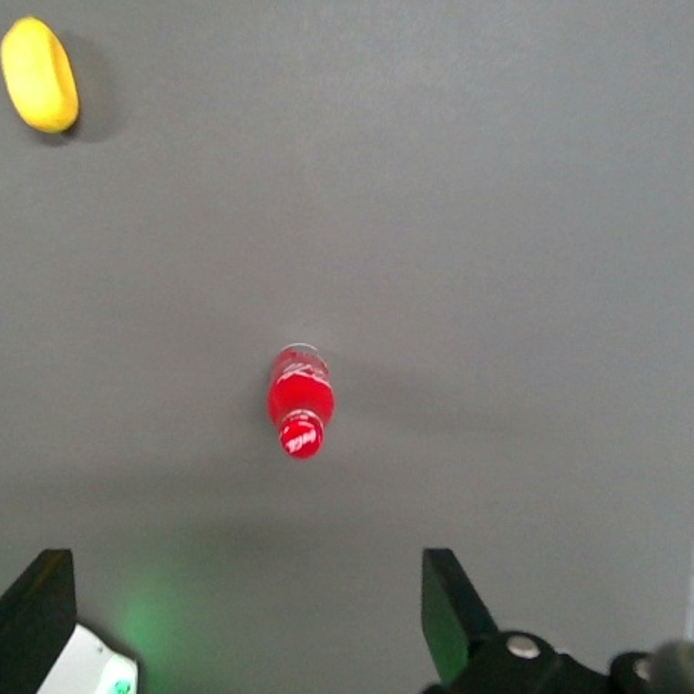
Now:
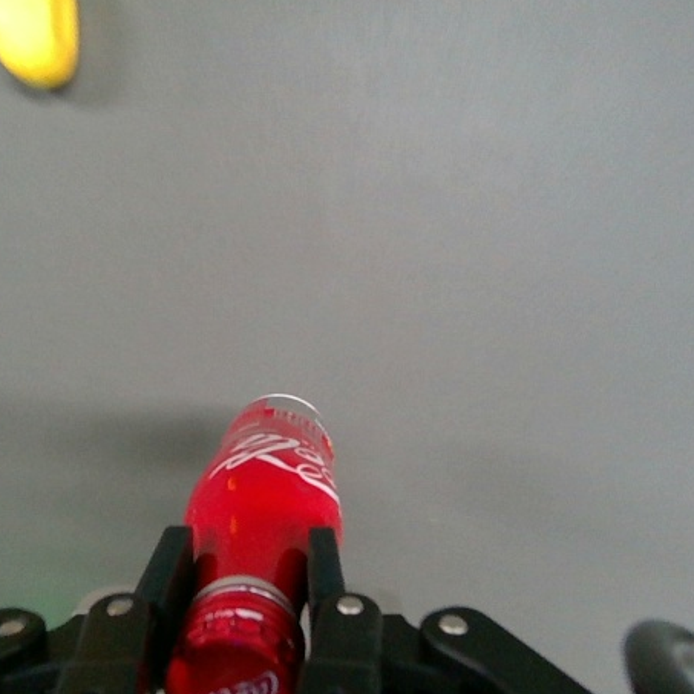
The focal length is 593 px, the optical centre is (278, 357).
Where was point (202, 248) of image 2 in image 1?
[211, 230]
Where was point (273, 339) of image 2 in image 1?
[285, 291]
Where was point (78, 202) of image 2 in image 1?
[104, 217]
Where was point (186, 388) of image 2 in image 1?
[224, 348]
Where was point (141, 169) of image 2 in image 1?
[148, 178]
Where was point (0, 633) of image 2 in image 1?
on the gripper
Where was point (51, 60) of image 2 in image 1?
[58, 107]
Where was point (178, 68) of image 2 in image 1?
[158, 90]
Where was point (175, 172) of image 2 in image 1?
[175, 174]
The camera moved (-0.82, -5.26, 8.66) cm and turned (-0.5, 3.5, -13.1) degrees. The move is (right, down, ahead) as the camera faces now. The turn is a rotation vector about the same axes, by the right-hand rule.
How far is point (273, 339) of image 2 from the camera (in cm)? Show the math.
In image 1: (285, 291)
Lens distortion: small
With the camera's turn undone = (285, 291) rotated by (0.5, -3.5, 13.1) degrees = (264, 285)
Disparity in y = 285 - 339 = -54 px
Pixels from centre = 285 - 357 = -72 px
Depth = (focal length × move down - pixels from centre × move ahead) / disparity = (593 × (-5.26) - (-72) × 8.66) / (-54) = (-3119.18 - (-623.52)) / (-54) = -2495.66 / (-54) = 46.2 cm
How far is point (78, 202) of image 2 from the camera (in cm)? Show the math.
In image 1: (104, 217)
Lens distortion: small
With the camera's turn undone = (104, 217) rotated by (0.5, -3.5, 13.1) degrees = (102, 168)
Disparity in y = 168 - 202 = -34 px
Pixels from centre = 168 - 357 = -189 px
Depth = (focal length × move down - pixels from centre × move ahead) / disparity = (593 × (-5.26) - (-189) × 8.66) / (-34) = (-3119.18 - (-1636.74)) / (-34) = -1482.44 / (-34) = 43.6 cm
